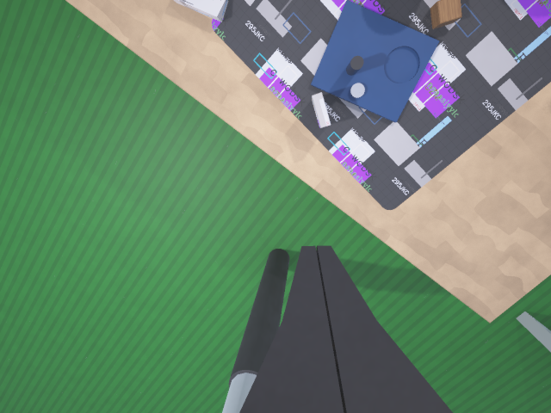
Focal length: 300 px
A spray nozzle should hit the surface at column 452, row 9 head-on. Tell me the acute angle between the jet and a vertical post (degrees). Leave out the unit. 0
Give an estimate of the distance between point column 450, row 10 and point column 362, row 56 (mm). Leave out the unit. 121
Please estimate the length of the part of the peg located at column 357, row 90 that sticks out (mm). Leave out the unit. 7
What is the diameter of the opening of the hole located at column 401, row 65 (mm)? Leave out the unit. 51
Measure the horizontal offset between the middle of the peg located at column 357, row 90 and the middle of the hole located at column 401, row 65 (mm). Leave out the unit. 72
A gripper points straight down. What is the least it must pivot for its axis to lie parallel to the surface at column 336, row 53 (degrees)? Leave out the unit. 90
